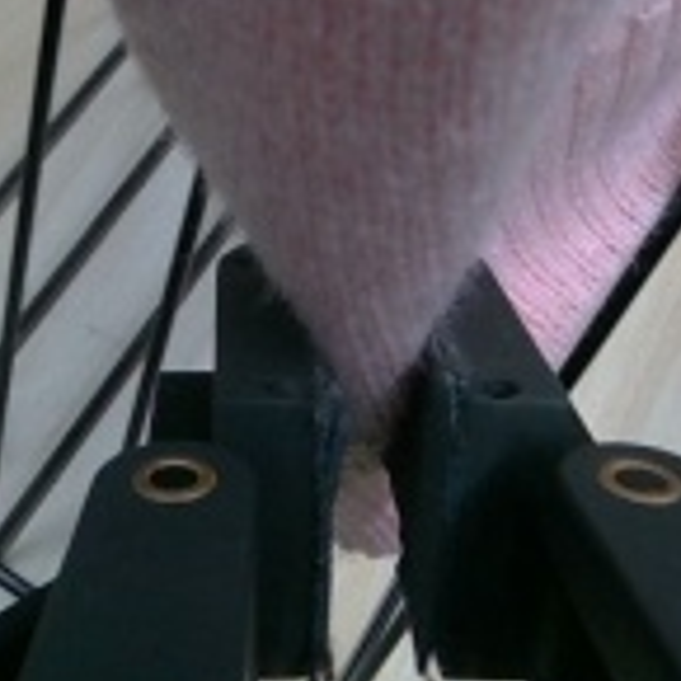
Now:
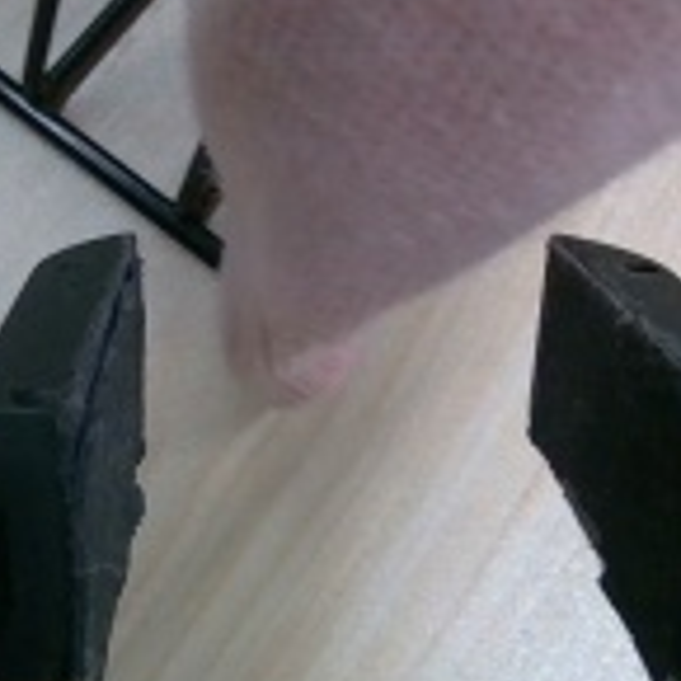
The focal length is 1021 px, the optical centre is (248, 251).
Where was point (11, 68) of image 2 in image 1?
hidden
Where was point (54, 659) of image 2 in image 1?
on the gripper
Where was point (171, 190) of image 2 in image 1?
hidden
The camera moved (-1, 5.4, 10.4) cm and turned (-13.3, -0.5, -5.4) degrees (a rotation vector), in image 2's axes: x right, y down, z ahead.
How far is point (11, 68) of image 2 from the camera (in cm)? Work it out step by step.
Match in image 1: hidden, so can't triangulate
Depth ~ 17.1 cm
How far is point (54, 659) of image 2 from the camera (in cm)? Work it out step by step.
Match in image 1: it moves with the camera, so can't triangulate
Depth ~ 7.8 cm
